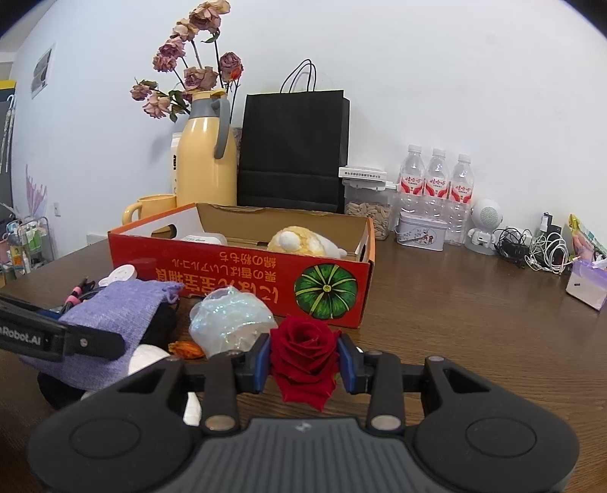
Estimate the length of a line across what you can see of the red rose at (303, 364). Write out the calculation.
Actual size ≈ 4.2 cm
Opposite edges: (302, 402), (306, 318)
Apparent size = √((306 - 302)² + (402 - 318)²) = 84 px
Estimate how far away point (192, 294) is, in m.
0.304
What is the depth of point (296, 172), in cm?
62.2
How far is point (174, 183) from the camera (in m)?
0.640
